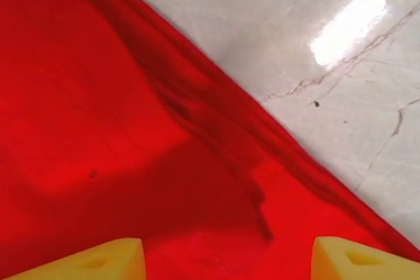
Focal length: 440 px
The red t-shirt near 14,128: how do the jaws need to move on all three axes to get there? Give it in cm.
I'd say 6.1 cm to the left, 0.8 cm up and 4.1 cm forward.
